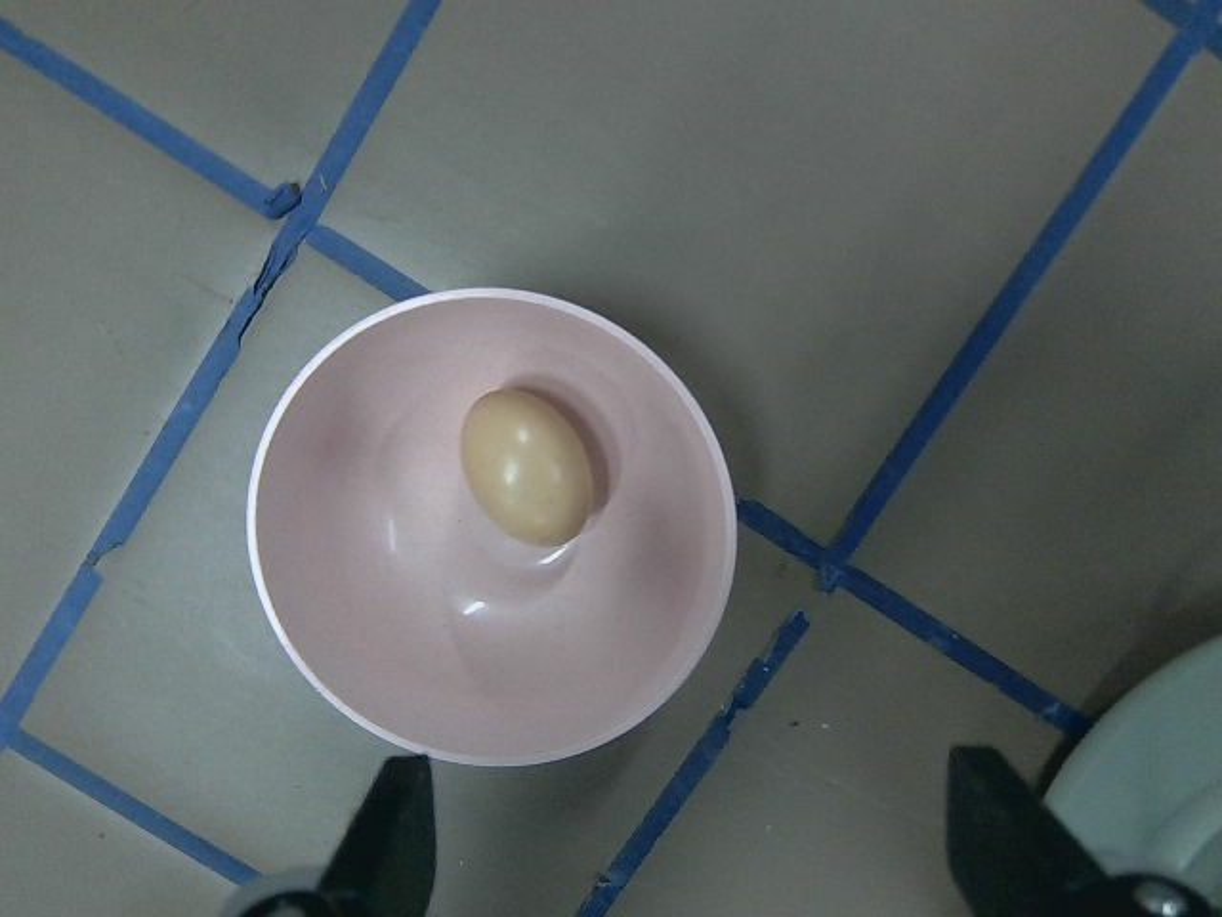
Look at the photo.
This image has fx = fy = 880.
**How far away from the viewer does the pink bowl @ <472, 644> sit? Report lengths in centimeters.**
The camera is 30.5cm from the pink bowl @ <472, 644>.

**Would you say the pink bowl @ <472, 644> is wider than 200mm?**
no

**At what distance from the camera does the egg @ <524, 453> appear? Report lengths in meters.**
Somewhere near 0.298m.

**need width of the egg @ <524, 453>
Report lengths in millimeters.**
Maybe 55mm.

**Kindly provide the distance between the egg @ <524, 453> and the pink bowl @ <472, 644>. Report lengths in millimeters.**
About 69mm.

